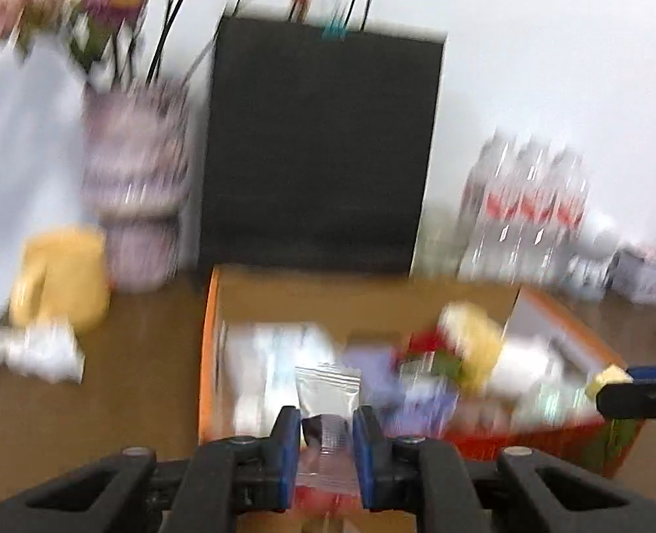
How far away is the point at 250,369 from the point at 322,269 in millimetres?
241

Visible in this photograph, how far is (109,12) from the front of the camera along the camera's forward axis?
0.368 m

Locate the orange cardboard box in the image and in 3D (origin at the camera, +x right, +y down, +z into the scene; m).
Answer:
(208, 358), at (-0.079, 0.060, 0.311)

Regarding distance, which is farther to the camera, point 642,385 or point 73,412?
point 73,412

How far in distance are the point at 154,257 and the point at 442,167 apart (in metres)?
0.416

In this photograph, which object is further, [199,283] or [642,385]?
[199,283]

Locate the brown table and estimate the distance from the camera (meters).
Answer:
(69, 436), 0.313 meters

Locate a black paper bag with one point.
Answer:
(324, 148)

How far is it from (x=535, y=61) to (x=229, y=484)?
74.0cm

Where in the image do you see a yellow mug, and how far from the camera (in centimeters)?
(66, 279), 43.8 centimeters

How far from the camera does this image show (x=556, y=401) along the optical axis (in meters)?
0.339

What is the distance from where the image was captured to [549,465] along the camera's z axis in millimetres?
83

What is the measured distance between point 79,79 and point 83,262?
0.948 ft

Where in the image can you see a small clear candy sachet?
[329, 387]

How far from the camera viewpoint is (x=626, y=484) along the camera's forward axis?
0.315 metres

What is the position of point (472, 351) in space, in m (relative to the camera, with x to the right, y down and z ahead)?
(0.125, 0.072, 0.405)

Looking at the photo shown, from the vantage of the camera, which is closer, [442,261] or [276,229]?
[276,229]

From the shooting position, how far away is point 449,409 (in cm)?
35.5

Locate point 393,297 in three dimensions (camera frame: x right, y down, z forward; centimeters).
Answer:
(6.6, 3.1, 48.7)

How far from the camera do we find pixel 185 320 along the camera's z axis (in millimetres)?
509

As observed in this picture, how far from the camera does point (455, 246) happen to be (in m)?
0.678

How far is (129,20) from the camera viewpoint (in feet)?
1.296
